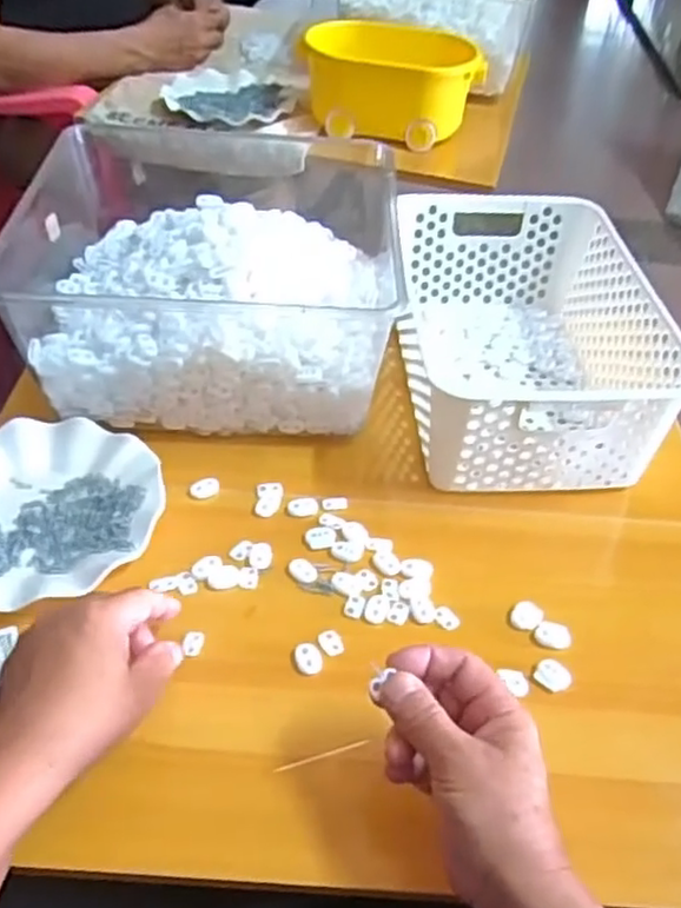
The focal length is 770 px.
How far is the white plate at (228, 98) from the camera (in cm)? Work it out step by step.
Edge pixels: (160, 95), (296, 99)
Real span ≈ 19.4 cm
Apparent span = sqrt((296 - 160)^2 + (99 - 95)^2) = 136 px
Distance = focal length * real span / apparent span = 770 * 19.4 / 136 = 109.8 cm
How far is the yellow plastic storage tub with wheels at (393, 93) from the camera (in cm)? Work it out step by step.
Edge pixels: (300, 39), (486, 73)
Real span ≈ 25.9 cm
Apparent span = sqrt((486 - 300)^2 + (73 - 39)^2) = 189 px
Distance = focal length * real span / apparent span = 770 * 25.9 / 189 = 105.5 cm
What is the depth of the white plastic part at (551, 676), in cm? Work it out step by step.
Edge pixels: (531, 676), (572, 676)
Real span ≈ 2.6 cm
Apparent span = 572 - 531 = 41 px
Distance = focal length * real span / apparent span = 770 * 2.6 / 41 = 48.8 cm
